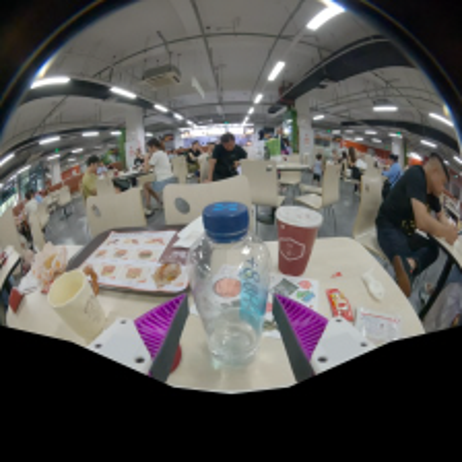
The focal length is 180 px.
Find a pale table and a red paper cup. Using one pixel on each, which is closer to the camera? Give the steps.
Pale table: pixel (331, 265), depth ≈ 36.7 cm
Red paper cup: pixel (298, 238), depth ≈ 29.9 cm
Depths: 29.9 < 36.7
Answer: red paper cup
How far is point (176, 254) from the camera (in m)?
0.422
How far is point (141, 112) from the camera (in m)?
5.102
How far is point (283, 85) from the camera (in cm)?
423.2
